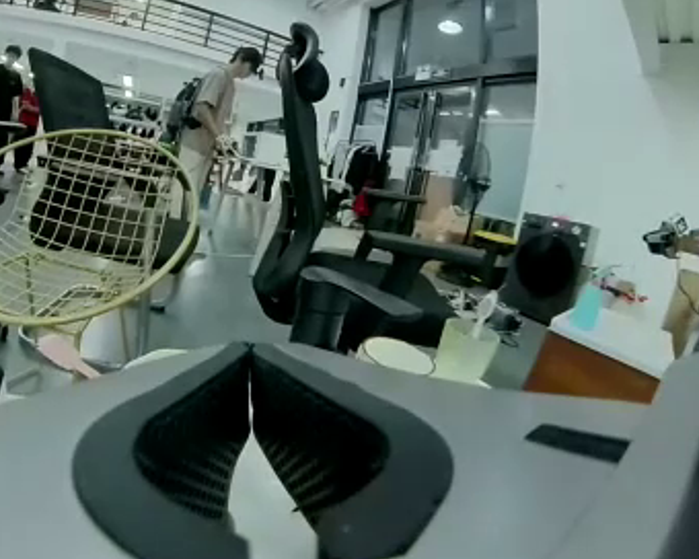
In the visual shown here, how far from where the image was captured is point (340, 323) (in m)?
0.262

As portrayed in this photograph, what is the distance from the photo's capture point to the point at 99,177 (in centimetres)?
57.6

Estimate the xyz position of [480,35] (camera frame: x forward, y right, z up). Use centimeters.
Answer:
(351.3, 204.9, 309.9)

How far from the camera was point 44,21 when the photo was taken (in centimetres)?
188.4

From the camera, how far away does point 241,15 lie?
3.961 metres

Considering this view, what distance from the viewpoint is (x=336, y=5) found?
4484mm

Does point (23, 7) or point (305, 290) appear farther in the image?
point (23, 7)

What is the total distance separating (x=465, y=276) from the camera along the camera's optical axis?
3.489 meters

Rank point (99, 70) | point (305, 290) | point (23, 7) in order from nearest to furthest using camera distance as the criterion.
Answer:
point (305, 290) < point (23, 7) < point (99, 70)

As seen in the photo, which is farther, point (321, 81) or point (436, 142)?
point (436, 142)

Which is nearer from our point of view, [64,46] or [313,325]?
[313,325]

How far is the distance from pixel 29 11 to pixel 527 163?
710.3 centimetres

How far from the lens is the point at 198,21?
3528mm

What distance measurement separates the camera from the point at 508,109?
356.4 cm

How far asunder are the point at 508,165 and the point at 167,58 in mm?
5140

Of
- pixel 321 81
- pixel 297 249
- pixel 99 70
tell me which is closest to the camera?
pixel 297 249

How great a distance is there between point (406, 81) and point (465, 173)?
177.3 cm

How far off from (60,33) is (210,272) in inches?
181.78

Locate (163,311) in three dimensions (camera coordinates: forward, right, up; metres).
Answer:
(1.207, -0.784, -0.176)

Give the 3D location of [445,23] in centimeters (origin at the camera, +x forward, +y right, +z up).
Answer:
(381.1, 174.2, 363.9)

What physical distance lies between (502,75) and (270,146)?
321.1 centimetres

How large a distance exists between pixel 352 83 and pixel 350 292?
564.1 centimetres

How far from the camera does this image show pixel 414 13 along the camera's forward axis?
13.405ft
